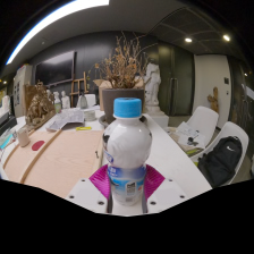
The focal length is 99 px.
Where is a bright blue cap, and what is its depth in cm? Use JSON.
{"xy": [128, 108], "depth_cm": 8.8}
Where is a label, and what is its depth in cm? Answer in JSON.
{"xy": [127, 181], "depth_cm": 10.3}
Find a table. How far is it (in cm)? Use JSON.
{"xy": [63, 159], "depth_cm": 27.4}
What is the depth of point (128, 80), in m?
0.452
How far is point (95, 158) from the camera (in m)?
0.302
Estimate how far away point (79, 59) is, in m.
1.912
